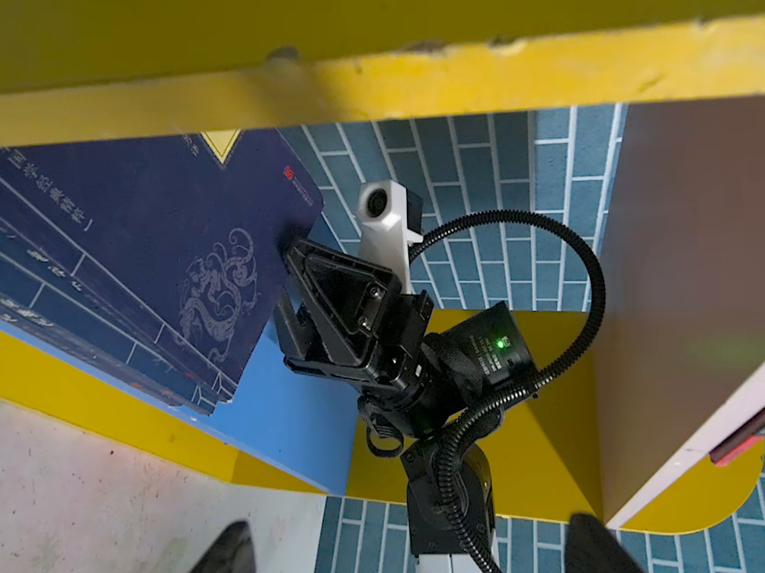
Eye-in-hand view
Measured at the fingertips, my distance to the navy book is 15 centimetres.
